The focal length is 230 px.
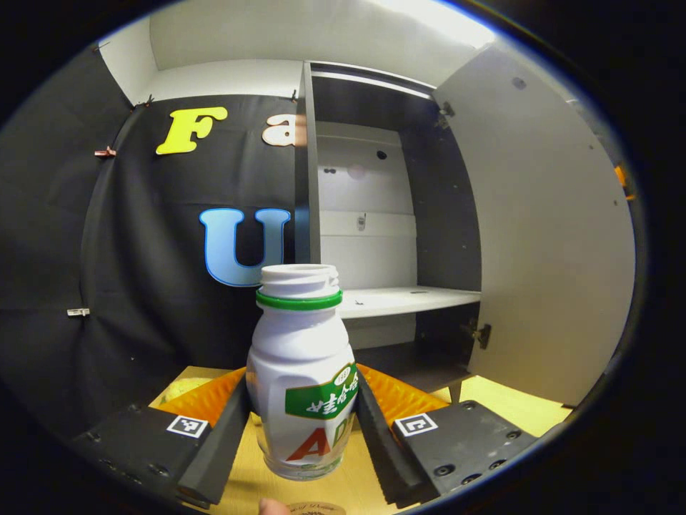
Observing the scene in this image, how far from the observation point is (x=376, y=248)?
660mm

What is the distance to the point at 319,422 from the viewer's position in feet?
0.27

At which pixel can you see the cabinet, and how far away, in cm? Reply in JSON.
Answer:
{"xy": [376, 236], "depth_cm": 66.3}

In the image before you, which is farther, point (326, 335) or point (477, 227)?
point (477, 227)

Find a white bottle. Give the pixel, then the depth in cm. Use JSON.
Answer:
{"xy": [301, 357], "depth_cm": 8.6}

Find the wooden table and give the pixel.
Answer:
(509, 404)

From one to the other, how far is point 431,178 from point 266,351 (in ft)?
2.17

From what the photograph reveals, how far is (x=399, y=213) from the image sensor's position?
27.28 inches

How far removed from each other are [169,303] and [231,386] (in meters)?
0.71

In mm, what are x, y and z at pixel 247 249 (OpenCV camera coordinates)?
(-315, -29, 711)

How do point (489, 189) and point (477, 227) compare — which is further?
point (477, 227)

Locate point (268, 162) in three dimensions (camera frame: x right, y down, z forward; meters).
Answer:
(-0.271, -0.421, 0.775)

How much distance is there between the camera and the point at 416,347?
23.20 inches

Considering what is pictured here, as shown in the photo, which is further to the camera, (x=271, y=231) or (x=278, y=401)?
(x=271, y=231)

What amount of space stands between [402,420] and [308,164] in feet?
1.13

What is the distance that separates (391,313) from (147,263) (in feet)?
2.51

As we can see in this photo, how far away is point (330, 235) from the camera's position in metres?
0.62

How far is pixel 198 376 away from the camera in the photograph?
53.1cm

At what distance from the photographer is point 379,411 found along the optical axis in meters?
0.08

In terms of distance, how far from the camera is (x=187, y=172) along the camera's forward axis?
64.6 centimetres
